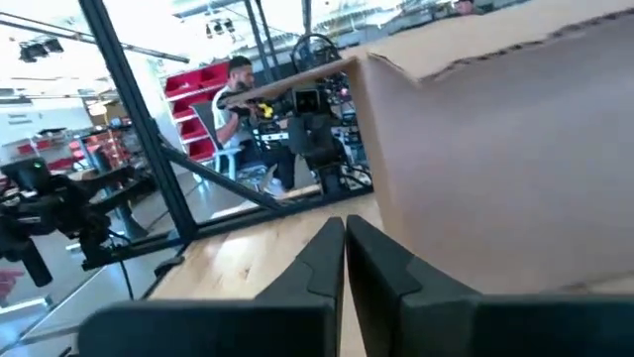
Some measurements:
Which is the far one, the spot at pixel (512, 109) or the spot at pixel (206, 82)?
the spot at pixel (206, 82)
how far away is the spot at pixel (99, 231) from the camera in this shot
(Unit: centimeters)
83 cm
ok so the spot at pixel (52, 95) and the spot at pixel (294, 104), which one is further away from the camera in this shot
the spot at pixel (52, 95)
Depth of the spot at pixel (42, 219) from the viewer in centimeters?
74 cm
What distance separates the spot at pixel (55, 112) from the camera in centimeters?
410 cm
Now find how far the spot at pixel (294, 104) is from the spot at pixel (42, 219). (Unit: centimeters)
66 cm
